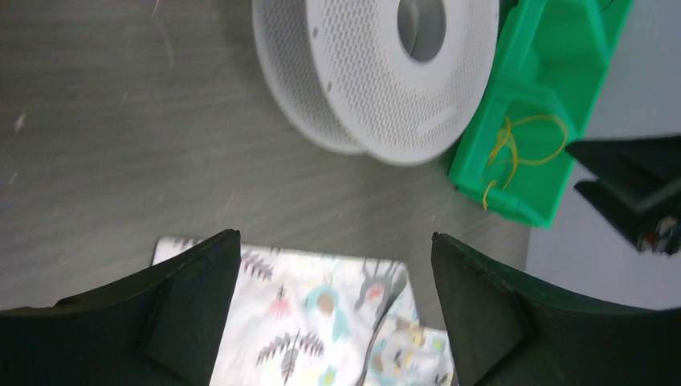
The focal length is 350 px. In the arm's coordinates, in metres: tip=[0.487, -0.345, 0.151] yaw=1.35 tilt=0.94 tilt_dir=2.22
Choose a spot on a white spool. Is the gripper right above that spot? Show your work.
White spool: pixel (403, 96)
Where the gripper would land: (217, 192)
Offset right in the image ~ 0.106 m
Offset up in the image ~ 0.066 m
Image right, in the arm's axes = (cos(yaw), sin(yaw)) = (cos(1.35), sin(1.35)) = (0.219, 0.976)
Image up, in the arm's axes = (-sin(yaw), cos(yaw)) = (-0.976, 0.219)
Move = offset right * image right + offset up * image up = 0.106 * (0.219, 0.976) + 0.066 * (-0.976, 0.219) = (-0.041, 0.118) m
New position = tip + move = (0.487, -0.345) + (-0.041, 0.118) = (0.446, -0.227) m
Length of the move = sqrt((-0.041)**2 + 0.118**2) = 0.125 m
Lined up (within 0.02 m)? 0.125 >= 0.02, so no
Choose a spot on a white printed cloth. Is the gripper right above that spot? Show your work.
White printed cloth: pixel (322, 329)
Where the gripper would land: (217, 192)
Offset right in the image ~ 0.093 m
Offset up in the image ~ -0.147 m
Image right, in the arm's axes = (cos(yaw), sin(yaw)) = (cos(1.35), sin(1.35)) = (0.219, 0.976)
Image up, in the arm's axes = (-sin(yaw), cos(yaw)) = (-0.976, 0.219)
Move = offset right * image right + offset up * image up = 0.093 * (0.219, 0.976) + (-0.147) * (-0.976, 0.219) = (0.164, 0.059) m
New position = tip + move = (0.487, -0.345) + (0.164, 0.059) = (0.651, -0.286) m
Length of the move = sqrt(0.164**2 + 0.059**2) = 0.174 m
Lined up (within 0.02 m)? 0.174 >= 0.02, so no
